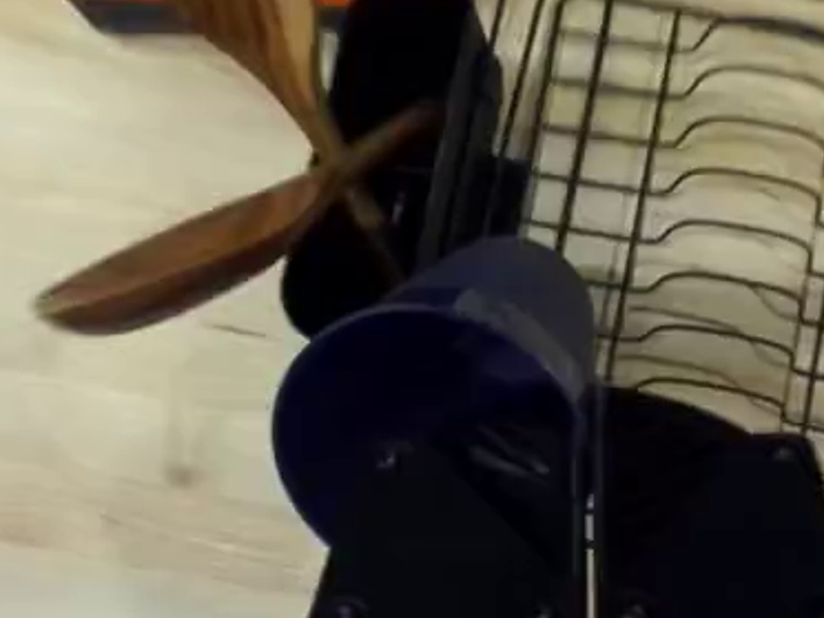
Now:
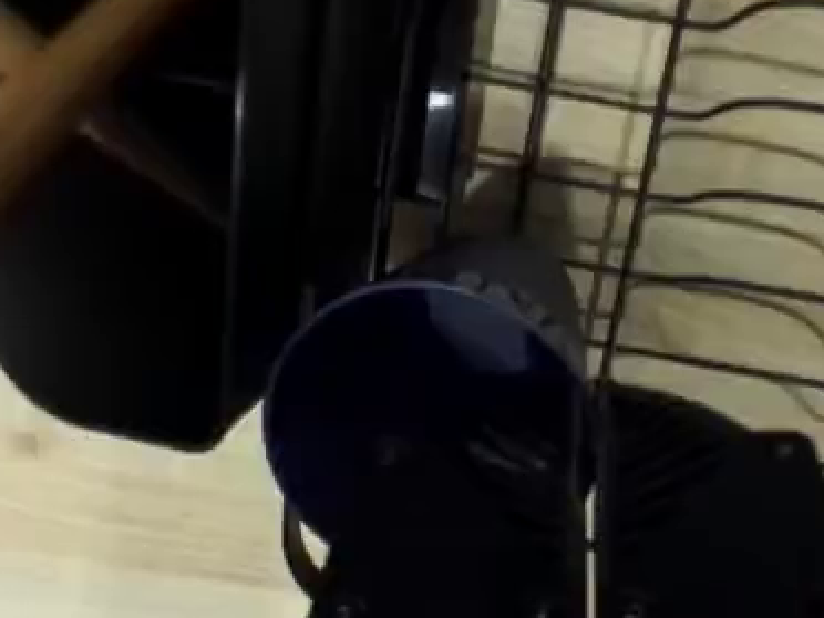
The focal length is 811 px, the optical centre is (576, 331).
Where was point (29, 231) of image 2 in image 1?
[307, 241]
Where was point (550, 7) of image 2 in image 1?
[566, 188]
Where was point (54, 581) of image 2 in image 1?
[173, 597]
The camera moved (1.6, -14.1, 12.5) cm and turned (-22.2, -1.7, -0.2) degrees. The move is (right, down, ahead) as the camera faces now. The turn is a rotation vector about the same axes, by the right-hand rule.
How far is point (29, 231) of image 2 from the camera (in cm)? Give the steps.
Match in image 1: (307, 241)
Lens distortion: small
Corrected for the turn = (307, 241) rotated by (22.2, 1.7, 0.2) degrees = (302, -108)
Shift in y = -108 − 231 = -339 px
Pixels from centre = -108 − 331 = -439 px
Depth = (focal length × move down − pixels from centre × move ahead) / shift = (811 × (-14.1) − (-439) × 12.5) / (-339) = (-11435.1 − (-5487.5)) / (-339) = -5947.6 / (-339) = 17.5 cm
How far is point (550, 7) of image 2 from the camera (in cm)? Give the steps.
Match in image 1: (566, 188)
Lens distortion: small
Corrected for the turn = (566, 188) rotated by (22.2, 1.7, 0.2) degrees = (592, -180)
Shift in y = -180 − 7 = -187 px
Pixels from centre = -180 − 331 = -511 px
Depth = (focal length × move down − pixels from centre × move ahead) / shift = (811 × (-14.1) − (-511) × 12.5) / (-187) = (-11435.1 − (-6387.5)) / (-187) = -5047.6 / (-187) = 27.0 cm
